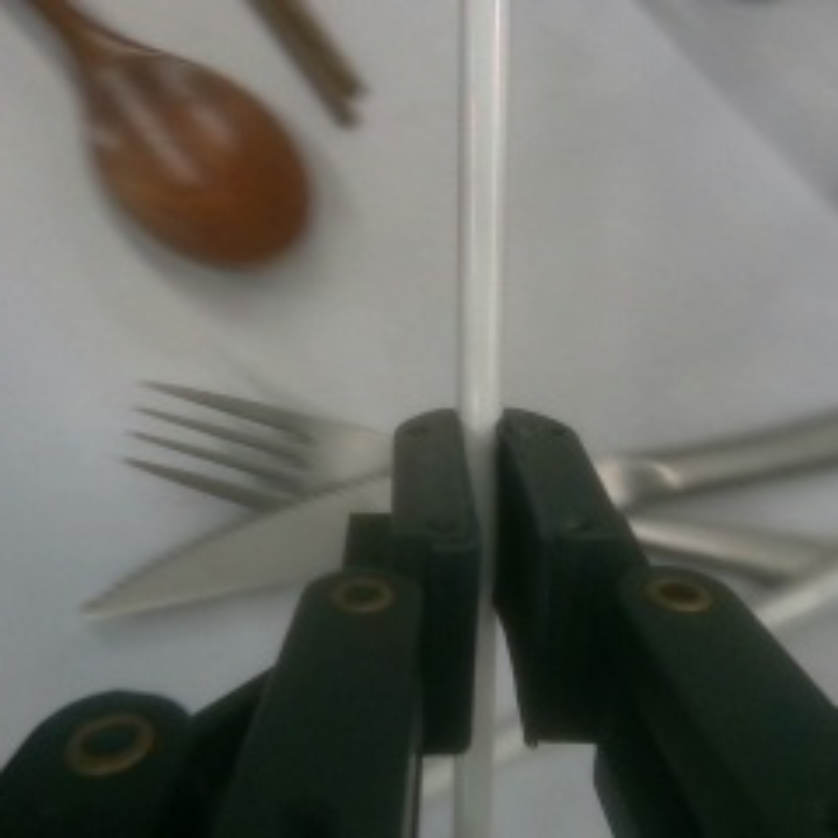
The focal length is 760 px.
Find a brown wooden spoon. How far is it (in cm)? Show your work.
Location: (197, 162)
Edges: (113, 186), (203, 66)
Size in the image = √((203 − 113)² + (186 − 66)²) = 150 px
Actual size ≈ 3.5 cm
Depth = focal length × actual size ÷ size in the image = 760 × 3.5 ÷ 150 = 17.7 cm
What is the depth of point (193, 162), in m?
0.17
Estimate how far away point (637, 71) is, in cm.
19.7
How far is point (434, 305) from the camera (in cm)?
18.3
